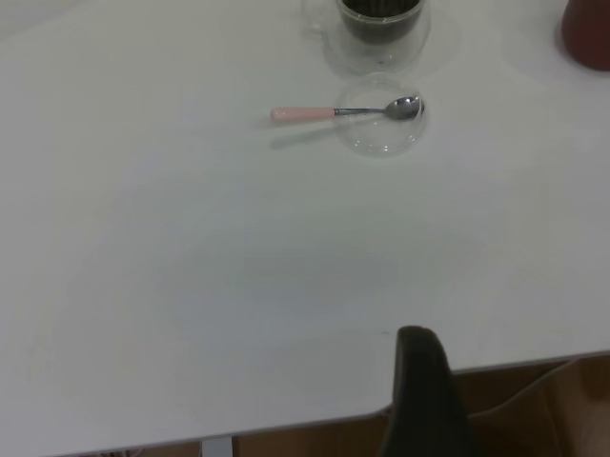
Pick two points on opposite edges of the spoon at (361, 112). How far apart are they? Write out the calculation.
True size ≈ 14.1 cm
Endpoints: (274, 120), (424, 107)
Apparent size = √((424 − 274)² + (120 − 107)²) = 151 px
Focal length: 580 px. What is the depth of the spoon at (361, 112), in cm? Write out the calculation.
Distance = focal length × true size ÷ apparent size = 580 × 14.1 ÷ 151 = 54.2 cm
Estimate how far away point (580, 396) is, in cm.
114.3
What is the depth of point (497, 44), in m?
0.59
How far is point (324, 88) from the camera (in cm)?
57.8
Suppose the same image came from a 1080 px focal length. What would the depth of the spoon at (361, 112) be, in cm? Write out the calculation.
Distance = focal length × true size ÷ apparent size = 1080 × 14.1 ÷ 151 = 100.8 cm
